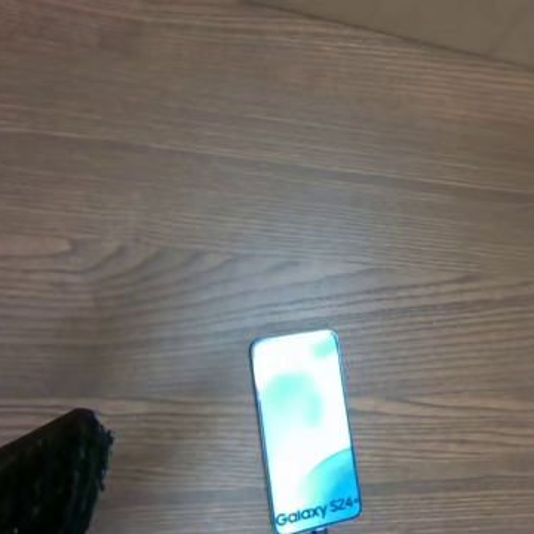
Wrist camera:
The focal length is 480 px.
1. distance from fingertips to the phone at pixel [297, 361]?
~32.3 centimetres
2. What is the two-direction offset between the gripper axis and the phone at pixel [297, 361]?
left: 3.6 centimetres and down: 18.1 centimetres
